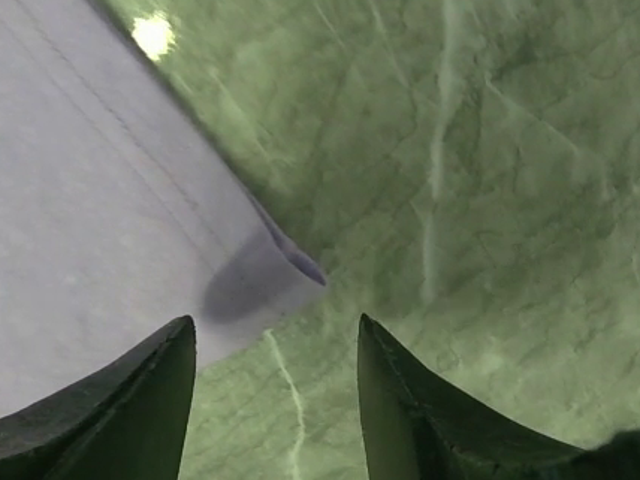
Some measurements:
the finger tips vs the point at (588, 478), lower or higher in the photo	higher
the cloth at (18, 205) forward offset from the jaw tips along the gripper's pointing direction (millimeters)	26
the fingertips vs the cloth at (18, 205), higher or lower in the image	lower
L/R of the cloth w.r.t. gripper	left
